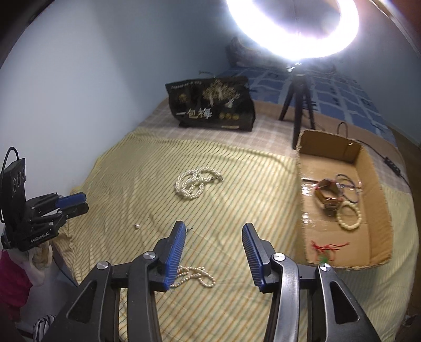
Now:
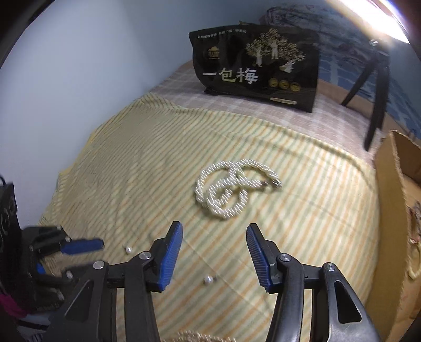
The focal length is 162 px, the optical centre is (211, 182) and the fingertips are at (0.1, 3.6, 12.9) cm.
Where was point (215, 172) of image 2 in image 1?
[186, 176]
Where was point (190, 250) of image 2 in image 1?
[174, 217]
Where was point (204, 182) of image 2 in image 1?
[179, 182]
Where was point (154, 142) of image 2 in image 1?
[148, 162]
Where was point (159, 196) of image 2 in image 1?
[154, 193]
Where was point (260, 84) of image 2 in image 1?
[213, 118]
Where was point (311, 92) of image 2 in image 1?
[248, 117]
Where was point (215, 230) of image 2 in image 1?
[187, 205]
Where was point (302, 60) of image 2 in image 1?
[238, 98]
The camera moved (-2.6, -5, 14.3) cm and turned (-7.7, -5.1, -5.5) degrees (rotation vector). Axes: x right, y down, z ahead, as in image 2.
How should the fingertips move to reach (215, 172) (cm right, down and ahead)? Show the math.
Match in image 1: (186, 176)
Lens distortion: small
Corrected for the turn = (186, 176) rotated by (7.7, 5.1, 5.5) degrees = (202, 152)
Shift in y = 152 - 172 = -20 px
Pixels from centre = 152 - 182 = -30 px
Depth = (focal length · move down - pixels from centre · move ahead) / shift = (162 · (-5) - (-30) · 14.3) / (-20) = (-810 - (-429)) / (-20) = -381 / (-20) = 19.1 cm
Right of the camera = (x - centre x) · depth / focal length = (215 - 211) · 19.1 / 162 = 0.5 cm
Down from the camera = (y - centre y) · depth / focal length = (172 - 182) · 19.1 / 162 = -1.2 cm
From the fingertips = (right, down, depth) - fingertips = (0.5, -1.2, 19.1) - (0.1, 3.6, 12.9) = (0.4, -4.8, 6.2) cm
Between the fingers? no
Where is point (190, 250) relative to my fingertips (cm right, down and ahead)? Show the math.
Match in image 1: (174, 217)
Lens distortion: small
Corrected for the turn = (174, 217) rotated by (7.7, 5.1, 5.5) degrees = (187, 191)
Shift in y = 191 - 250 = -59 px
Pixels from centre = 191 - 182 = 9 px
Depth = (focal length · move down - pixels from centre · move ahead) / shift = (162 · (-5) - 9 · 14.3) / (-59) = (-810 - 128.7) / (-59) = -938.7 / (-59) = 15.9 cm
Right of the camera ≈ -2.2 cm
Down from the camera ≈ 7.1 cm
From the fingertips = (right, down, depth) - fingertips = (-2.2, 7.1, 15.9) - (0.1, 3.6, 12.9) = (-2.3, 3.5, 3.0) cm
Between the fingers? no
